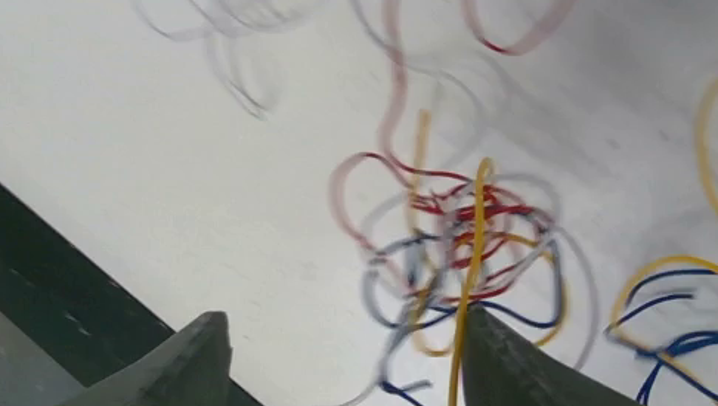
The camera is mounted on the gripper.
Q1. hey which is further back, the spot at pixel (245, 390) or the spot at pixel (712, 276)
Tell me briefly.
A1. The spot at pixel (245, 390) is more distant.

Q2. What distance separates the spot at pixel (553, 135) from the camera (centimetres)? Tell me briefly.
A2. I'd estimate 24.5 cm.

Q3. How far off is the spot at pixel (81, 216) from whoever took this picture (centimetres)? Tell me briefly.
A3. About 40.4 cm.

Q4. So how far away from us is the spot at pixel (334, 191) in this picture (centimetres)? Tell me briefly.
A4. It's roughly 30.2 cm from the lens.

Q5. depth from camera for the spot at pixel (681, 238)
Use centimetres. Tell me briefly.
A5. Looks like 23.8 cm.

